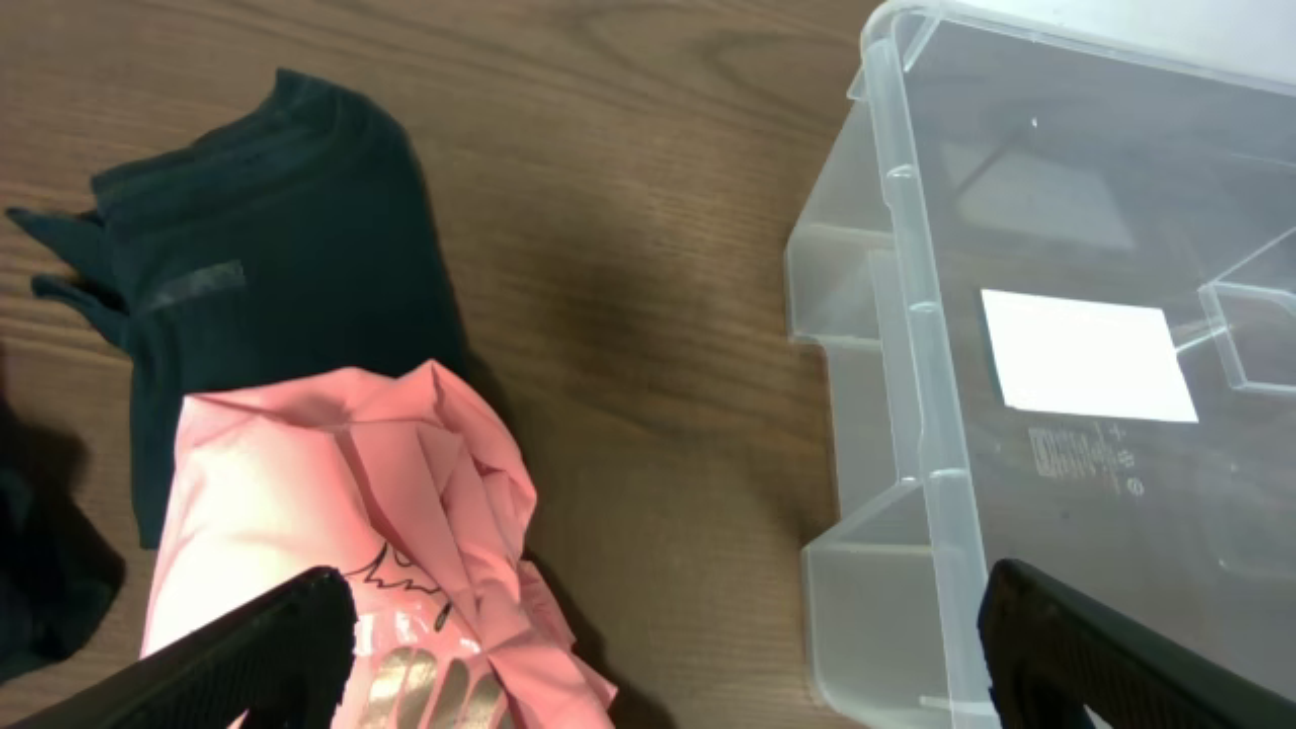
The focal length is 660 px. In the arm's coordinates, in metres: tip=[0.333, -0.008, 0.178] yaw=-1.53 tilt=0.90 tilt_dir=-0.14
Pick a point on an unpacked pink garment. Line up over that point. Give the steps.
Unpacked pink garment: at (353, 472)
Going straight down, the gripper lands at: (556, 635)
Offset right in the image ≈ -0.071 m
Offset up in the image ≈ 0.047 m
Image right, in the arm's axes = (cos(yaw), sin(yaw)) = (cos(-1.53), sin(-1.53)) = (0.041, -0.999)
Image up, in the arm's axes = (-sin(yaw), cos(yaw)) = (0.999, 0.041)
Move = offset right × image right + offset up × image up = -0.071 × (0.041, -0.999) + 0.047 × (0.999, 0.041) = (0.044, 0.073) m
Target = tip + move = (0.333, -0.008) + (0.044, 0.073) = (0.377, 0.065) m
Length of the move = √(0.044² + 0.073²) = 0.085 m
Lined up to begin with (within 0.02 m)? 0.085 ≥ 0.02, so no
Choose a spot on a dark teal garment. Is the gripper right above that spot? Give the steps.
Dark teal garment: at (254, 256)
Going straight down, the gripper lands at: (556, 635)
Offset right in the image ≈ -0.131 m
Offset up in the image ≈ 0.140 m
Image right, in the arm's axes = (cos(yaw), sin(yaw)) = (cos(-1.53), sin(-1.53)) = (0.041, -0.999)
Image up, in the arm's axes = (-sin(yaw), cos(yaw)) = (0.999, 0.041)
Move = offset right × image right + offset up × image up = -0.131 × (0.041, -0.999) + 0.140 × (0.999, 0.041) = (0.134, 0.137) m
Target = tip + move = (0.333, -0.008) + (0.134, 0.137) = (0.467, 0.129) m
Length of the move = √(0.134² + 0.137²) = 0.192 m
Lined up (within 0.02 m)? 0.192 ≥ 0.02, so no
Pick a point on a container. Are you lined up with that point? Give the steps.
Container: at (1060, 165)
Going straight down, the gripper lands at: (556, 635)
Offset right in the image ≈ 0.224 m
Offset up in the image ≈ 0.211 m
Image right, in the arm's axes = (cos(yaw), sin(yaw)) = (cos(-1.53), sin(-1.53)) = (0.041, -0.999)
Image up, in the arm's axes = (-sin(yaw), cos(yaw)) = (0.999, 0.041)
Move = offset right × image right + offset up × image up = 0.224 × (0.041, -0.999) + 0.211 × (0.999, 0.041) = (0.220, -0.215) m
Target = tip + move = (0.333, -0.008) + (0.220, -0.215) = (0.553, -0.223) m
Length of the move = √(0.220² + (-0.215)²) = 0.308 m
Lined up (within 0.02 m)? 0.308 ≥ 0.02, so no
